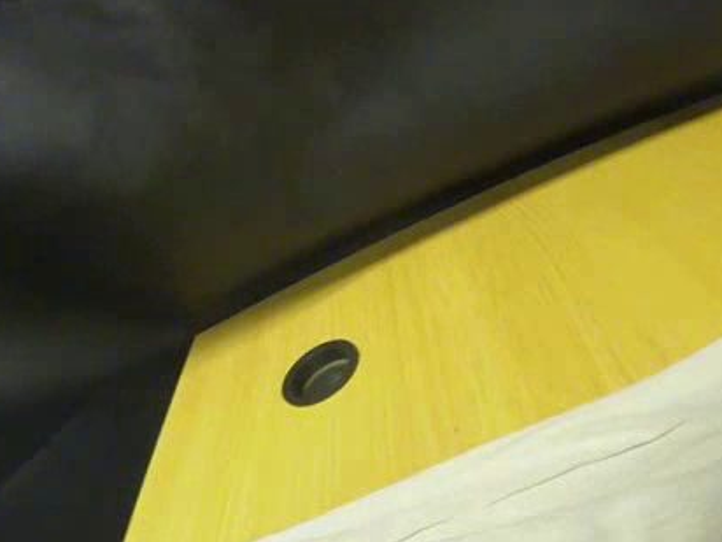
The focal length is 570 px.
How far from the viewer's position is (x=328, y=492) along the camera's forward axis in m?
0.237

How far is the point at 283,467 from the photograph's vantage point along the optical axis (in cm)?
26.8

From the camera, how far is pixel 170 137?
32.5 cm

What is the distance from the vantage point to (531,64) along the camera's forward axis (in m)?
0.336

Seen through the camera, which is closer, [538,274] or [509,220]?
[538,274]

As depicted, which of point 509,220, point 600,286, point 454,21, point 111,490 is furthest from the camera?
point 111,490

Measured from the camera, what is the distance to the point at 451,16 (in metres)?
0.310

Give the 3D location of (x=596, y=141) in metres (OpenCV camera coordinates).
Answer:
(0.178, -0.117, 0.389)

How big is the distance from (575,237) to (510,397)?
130 mm

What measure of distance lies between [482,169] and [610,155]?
97 millimetres

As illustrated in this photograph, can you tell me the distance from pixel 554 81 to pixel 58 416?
477mm

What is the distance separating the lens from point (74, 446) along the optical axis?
16.10 inches

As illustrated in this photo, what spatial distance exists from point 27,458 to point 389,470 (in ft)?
1.143

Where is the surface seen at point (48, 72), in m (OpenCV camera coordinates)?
(-0.176, -0.144, 0.279)

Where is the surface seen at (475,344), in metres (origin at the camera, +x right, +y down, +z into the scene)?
(0.059, 0.041, 0.279)

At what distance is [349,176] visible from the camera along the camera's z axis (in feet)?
1.207

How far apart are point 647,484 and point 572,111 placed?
0.292 meters

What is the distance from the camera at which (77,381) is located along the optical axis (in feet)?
1.324

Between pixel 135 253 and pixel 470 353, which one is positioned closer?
pixel 470 353

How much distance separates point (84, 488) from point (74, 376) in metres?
0.125

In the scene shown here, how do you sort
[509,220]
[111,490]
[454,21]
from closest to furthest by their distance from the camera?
[454,21], [509,220], [111,490]

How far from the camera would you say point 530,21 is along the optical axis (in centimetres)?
31.7

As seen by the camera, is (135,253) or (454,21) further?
(135,253)
